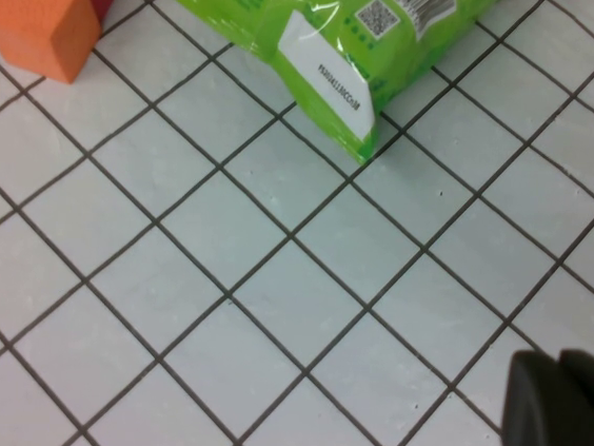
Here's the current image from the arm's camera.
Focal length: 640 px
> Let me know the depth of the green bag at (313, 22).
257 millimetres
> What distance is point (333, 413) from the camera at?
257 millimetres
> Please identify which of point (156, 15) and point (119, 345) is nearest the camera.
point (119, 345)
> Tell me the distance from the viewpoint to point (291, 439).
252 millimetres
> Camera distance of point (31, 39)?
279 millimetres
